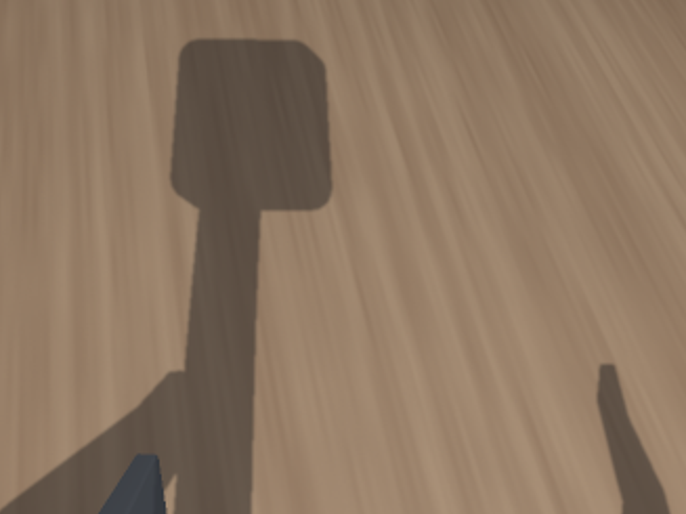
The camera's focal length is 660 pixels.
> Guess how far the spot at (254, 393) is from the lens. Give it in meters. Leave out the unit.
0.167
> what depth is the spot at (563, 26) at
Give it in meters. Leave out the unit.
0.233
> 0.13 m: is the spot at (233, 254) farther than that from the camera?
yep
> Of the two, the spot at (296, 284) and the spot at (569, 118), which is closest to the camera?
spot at (296, 284)
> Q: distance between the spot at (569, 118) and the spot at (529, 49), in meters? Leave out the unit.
0.033
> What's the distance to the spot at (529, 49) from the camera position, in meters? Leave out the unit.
0.227
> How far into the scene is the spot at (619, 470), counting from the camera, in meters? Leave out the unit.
0.159
